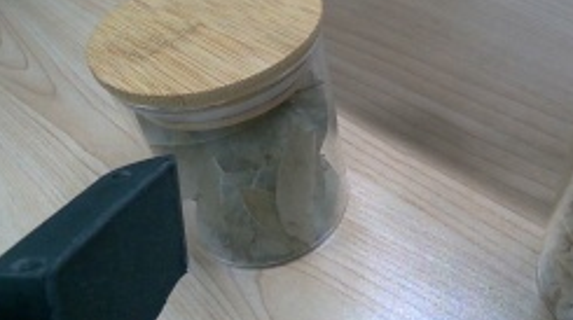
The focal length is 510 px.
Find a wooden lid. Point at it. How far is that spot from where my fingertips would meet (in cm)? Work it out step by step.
Where the fingertips would meet: pixel (404, 178), depth ≈ 11.2 cm
Wooden lid: pixel (209, 36), depth ≈ 13.9 cm
Ahead = object depth - fingertip depth = 13.9 - 11.2 = 2.7 cm
Right of the fingertips ≈ -5.1 cm
Down from the fingertips ≈ -3.7 cm
Straight-line distance = √(ahead² + right² + down²) = √(2.7² + (-5.1)² + (-3.7)²) = 6.9 cm
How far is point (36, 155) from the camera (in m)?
0.24
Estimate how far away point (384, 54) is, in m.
0.27
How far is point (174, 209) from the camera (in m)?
0.09
